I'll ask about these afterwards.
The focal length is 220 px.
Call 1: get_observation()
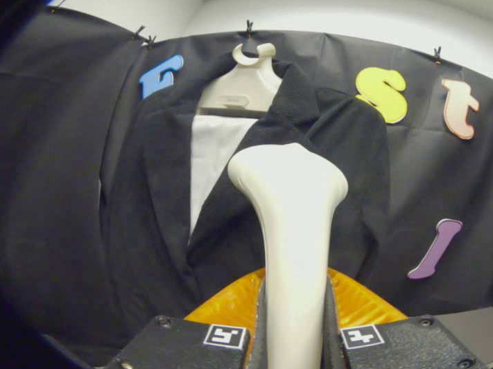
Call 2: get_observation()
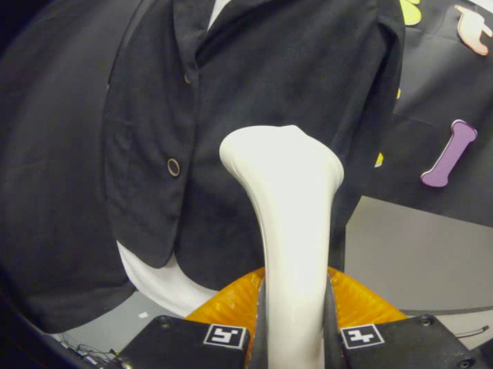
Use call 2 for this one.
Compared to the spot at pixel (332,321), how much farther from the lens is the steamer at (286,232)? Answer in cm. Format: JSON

{"estimate_cm": 4.1}

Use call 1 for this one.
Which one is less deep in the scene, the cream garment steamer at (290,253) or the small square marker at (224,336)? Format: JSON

{"estimate": "small square marker"}

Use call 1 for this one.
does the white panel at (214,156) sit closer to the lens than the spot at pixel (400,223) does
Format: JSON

{"estimate": true}

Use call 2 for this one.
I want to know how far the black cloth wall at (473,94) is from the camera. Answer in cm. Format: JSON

{"estimate_cm": 37.9}

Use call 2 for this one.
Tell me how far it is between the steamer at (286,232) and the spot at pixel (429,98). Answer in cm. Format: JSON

{"estimate_cm": 74.0}

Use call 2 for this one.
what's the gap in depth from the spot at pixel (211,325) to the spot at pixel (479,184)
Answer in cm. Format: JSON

{"estimate_cm": 41.7}

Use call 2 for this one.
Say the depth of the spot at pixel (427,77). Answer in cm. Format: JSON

{"estimate_cm": 44.8}

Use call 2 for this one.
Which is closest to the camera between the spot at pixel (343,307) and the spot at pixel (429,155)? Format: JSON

{"estimate": "spot at pixel (343,307)"}

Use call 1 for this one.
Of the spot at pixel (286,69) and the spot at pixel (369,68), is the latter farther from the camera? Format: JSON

{"estimate": true}

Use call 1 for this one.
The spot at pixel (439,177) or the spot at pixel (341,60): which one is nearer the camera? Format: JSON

{"estimate": "spot at pixel (439,177)"}

